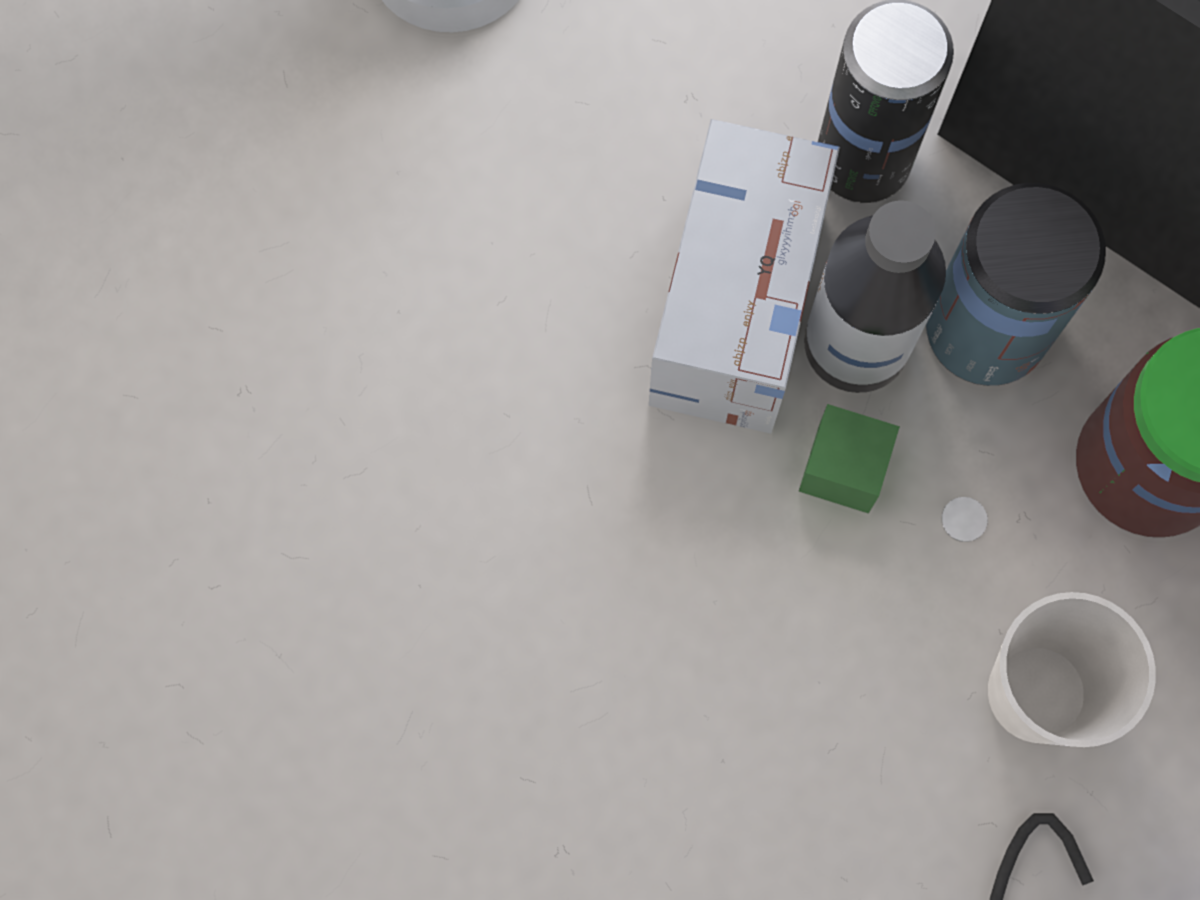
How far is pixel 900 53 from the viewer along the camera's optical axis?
0.877m

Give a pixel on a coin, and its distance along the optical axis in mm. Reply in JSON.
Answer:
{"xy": [964, 519], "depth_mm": 951}

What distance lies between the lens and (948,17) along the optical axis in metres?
1.030

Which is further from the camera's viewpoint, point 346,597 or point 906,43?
point 346,597

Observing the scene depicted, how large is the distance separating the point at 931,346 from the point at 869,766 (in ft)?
0.733

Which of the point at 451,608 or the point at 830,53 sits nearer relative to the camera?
the point at 451,608

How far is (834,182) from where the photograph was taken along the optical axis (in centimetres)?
98.6

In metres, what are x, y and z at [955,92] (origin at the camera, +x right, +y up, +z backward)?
(0.186, 0.187, -0.961)

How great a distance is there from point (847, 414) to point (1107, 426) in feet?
0.417

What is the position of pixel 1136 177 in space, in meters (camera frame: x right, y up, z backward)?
(0.268, 0.136, -0.916)

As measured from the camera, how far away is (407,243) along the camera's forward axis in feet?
3.265

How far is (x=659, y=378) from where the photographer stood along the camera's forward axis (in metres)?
0.920

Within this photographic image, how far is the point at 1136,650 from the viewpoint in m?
0.861

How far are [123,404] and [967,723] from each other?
18.46 inches

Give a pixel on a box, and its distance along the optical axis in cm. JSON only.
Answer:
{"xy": [741, 276], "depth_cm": 90.4}

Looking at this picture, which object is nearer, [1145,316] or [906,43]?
[906,43]

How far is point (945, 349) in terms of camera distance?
953 mm

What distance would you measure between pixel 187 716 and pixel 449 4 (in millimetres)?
404

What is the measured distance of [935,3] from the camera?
3.387ft
